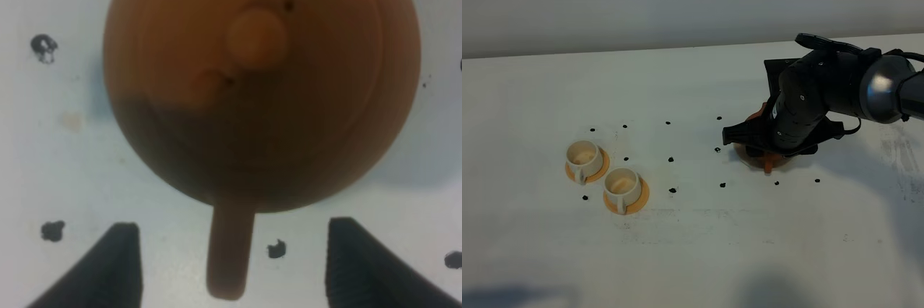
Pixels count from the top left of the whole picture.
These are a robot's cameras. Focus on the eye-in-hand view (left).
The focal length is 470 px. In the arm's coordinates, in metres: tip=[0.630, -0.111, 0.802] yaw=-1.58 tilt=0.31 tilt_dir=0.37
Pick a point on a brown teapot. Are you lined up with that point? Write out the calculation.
Brown teapot: pixel (263, 66)
Spot straight below the gripper: (230, 240)
Error right in the picture ≈ 0.009 m
Error up in the picture ≈ 0.045 m
Picture right, in the arm's axes = (cos(yaw), sin(yaw)) = (cos(-1.58), sin(-1.58)) = (-0.009, -1.000)
Picture up, in the arm's axes = (-sin(yaw), cos(yaw)) = (1.000, -0.009)
Move = error right × picture right + error up × picture up = 0.009 × (-0.009, -1.000) + 0.045 × (1.000, -0.009) = (0.045, -0.009) m
Target = tip + move = (0.630, -0.111) + (0.045, -0.009) = (0.675, -0.120) m
Length of the move = √(0.045² + (-0.009)²) = 0.046 m
Lined up (within 0.02 m)? 0.046 ≥ 0.02, so no
